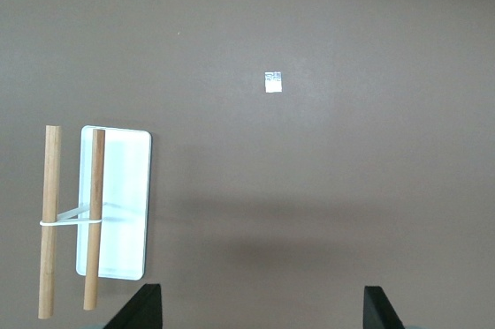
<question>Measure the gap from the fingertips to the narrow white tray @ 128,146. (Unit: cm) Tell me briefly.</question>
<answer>The gap from the gripper tips to the narrow white tray @ 128,146 is around 44.6 cm.</answer>
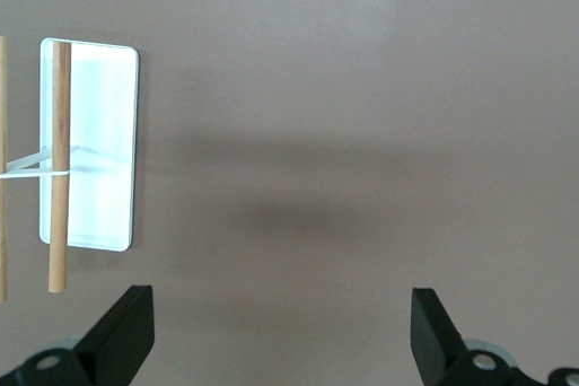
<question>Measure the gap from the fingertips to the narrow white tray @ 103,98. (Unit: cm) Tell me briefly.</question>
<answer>The gap from the gripper tips to the narrow white tray @ 103,98 is around 41.1 cm.</answer>
